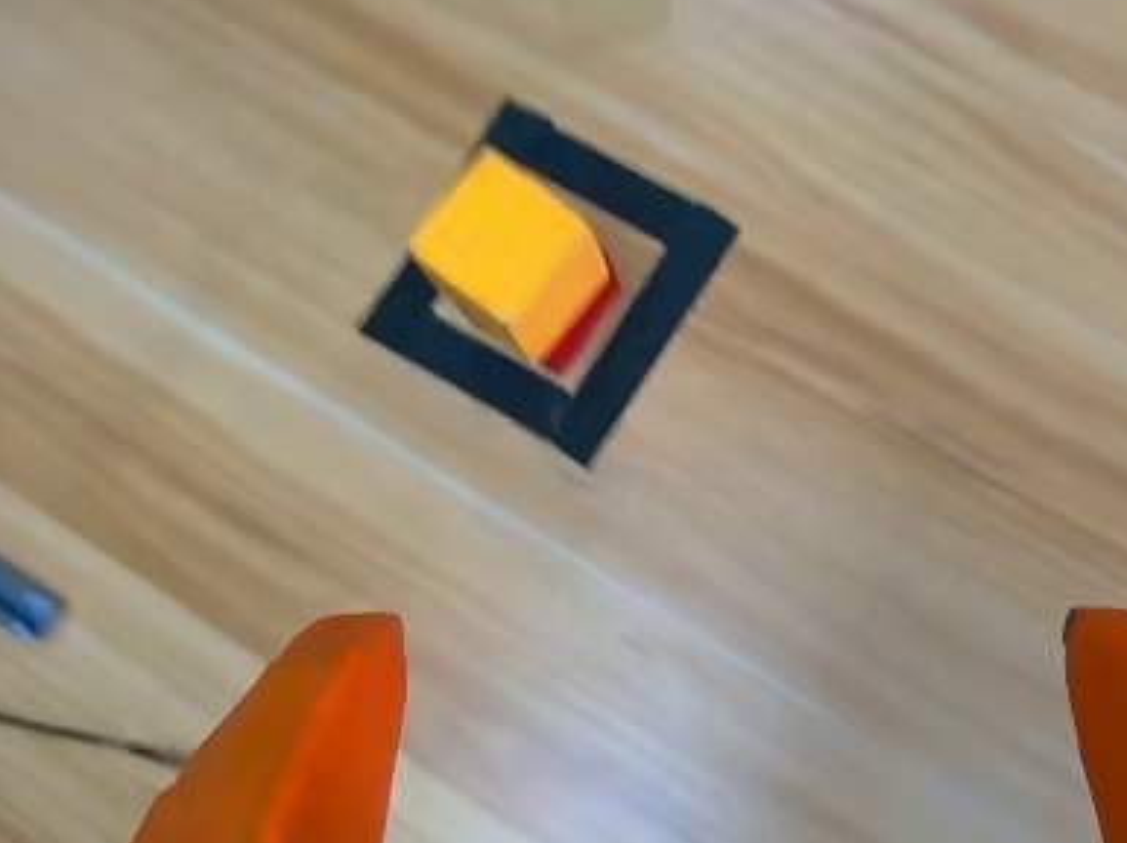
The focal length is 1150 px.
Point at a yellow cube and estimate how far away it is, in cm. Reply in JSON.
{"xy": [504, 247], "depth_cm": 33.3}
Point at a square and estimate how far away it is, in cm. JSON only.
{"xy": [578, 417], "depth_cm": 40.8}
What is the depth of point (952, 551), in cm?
39.1
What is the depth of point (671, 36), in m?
0.42
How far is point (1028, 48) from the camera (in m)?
0.41
